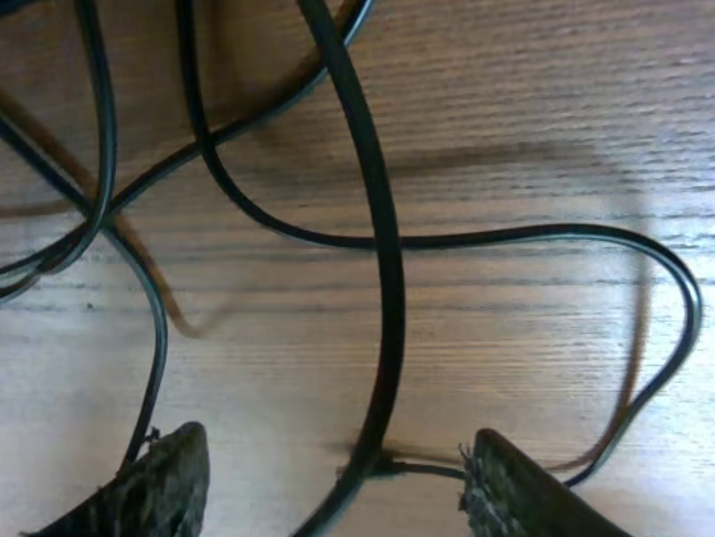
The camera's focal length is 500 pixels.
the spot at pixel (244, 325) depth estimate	17 centimeters
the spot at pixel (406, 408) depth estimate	18 centimeters
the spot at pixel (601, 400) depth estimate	17 centimeters
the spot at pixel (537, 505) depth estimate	7 centimeters
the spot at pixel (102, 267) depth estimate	16 centimeters
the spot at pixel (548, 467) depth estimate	19 centimeters
